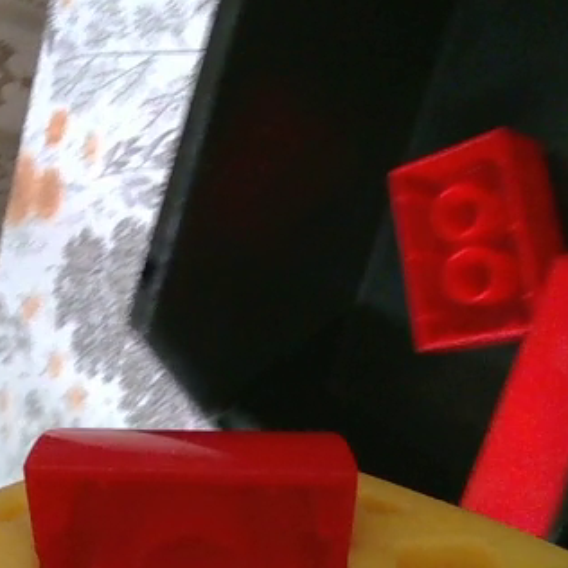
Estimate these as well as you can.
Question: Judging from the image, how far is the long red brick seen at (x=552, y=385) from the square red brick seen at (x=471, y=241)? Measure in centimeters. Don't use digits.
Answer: four centimetres

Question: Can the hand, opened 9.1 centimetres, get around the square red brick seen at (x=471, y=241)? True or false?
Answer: true

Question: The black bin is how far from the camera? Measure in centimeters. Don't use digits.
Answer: nineteen centimetres

